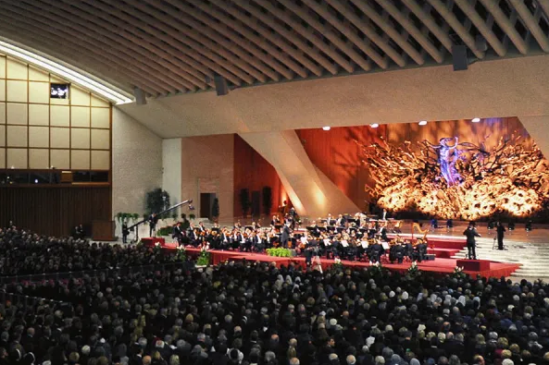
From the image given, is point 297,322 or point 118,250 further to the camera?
point 118,250

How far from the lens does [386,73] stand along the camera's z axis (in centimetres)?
2286

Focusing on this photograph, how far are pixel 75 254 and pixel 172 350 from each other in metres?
11.9

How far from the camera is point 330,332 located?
11.5 m

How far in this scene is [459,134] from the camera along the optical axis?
32431mm

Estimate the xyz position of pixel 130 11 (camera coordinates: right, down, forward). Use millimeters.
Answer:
(-4356, -5166, 22515)

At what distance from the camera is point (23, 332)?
11332 mm

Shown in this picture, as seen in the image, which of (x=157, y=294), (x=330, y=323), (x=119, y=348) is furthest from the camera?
(x=157, y=294)

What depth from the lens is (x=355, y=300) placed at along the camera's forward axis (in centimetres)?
1403

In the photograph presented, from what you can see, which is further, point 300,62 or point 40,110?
point 40,110

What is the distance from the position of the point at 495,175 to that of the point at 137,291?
19.0 metres

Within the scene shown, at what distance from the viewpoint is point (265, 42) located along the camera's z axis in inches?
911

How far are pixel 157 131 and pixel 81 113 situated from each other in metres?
3.58

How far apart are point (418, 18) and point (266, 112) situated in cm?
1013

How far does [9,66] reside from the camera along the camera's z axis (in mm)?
31660

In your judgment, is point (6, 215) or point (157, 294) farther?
point (6, 215)

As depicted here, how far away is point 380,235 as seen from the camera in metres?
23.6

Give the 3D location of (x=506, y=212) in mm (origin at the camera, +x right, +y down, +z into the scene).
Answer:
(9314, 1224, 29917)

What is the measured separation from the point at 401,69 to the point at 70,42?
12.4m

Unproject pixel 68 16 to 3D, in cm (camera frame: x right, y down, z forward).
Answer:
(-665, -536, 2403)

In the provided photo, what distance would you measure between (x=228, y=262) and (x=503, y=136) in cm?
1619

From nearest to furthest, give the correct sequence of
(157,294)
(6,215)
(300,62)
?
(157,294)
(300,62)
(6,215)

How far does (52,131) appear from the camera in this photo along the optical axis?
32.7m
